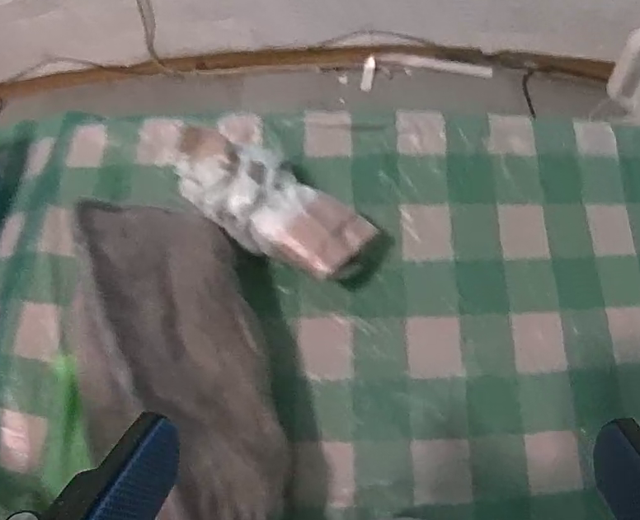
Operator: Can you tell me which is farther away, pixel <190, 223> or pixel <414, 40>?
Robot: Pixel <414, 40>.
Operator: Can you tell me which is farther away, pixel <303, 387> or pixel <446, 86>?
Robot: Pixel <446, 86>.
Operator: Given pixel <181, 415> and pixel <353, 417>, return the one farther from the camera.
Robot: Pixel <353, 417>.
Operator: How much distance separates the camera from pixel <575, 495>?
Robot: 0.221 meters.
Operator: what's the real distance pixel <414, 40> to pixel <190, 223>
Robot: 0.723 meters.
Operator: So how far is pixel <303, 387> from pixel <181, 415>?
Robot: 0.085 meters.
